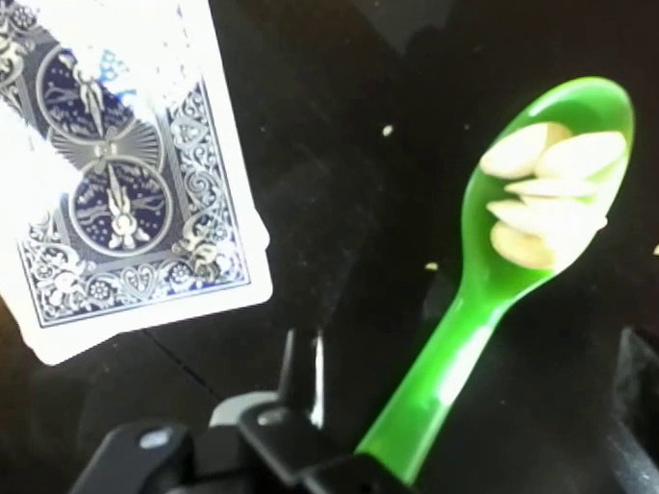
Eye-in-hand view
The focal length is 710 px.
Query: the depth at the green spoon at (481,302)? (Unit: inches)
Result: I'd estimate 6.7 inches.
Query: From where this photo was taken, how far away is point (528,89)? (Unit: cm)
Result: I'd estimate 17.2 centimetres.
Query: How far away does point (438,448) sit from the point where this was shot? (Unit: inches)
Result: Maybe 7.3 inches.
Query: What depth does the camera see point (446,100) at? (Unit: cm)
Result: Maybe 17.2 centimetres.
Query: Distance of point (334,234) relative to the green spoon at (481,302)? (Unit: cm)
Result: It's about 4.0 centimetres.
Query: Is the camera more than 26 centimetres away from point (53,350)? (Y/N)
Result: N.
